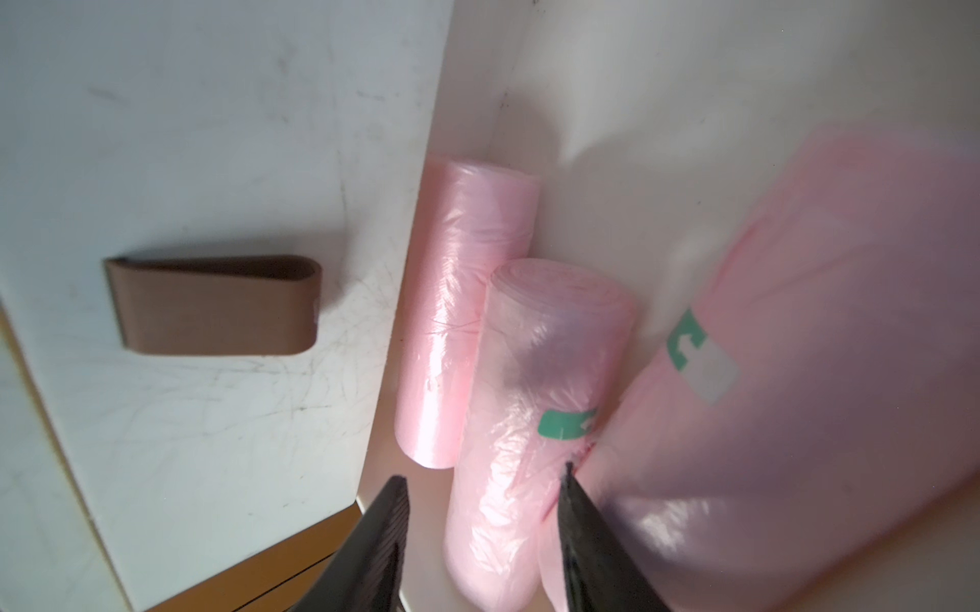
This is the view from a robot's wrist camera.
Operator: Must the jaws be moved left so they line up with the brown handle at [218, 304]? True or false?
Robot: True.
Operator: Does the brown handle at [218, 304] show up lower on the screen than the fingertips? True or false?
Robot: False.
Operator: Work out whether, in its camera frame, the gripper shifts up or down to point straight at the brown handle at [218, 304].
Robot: The answer is up.
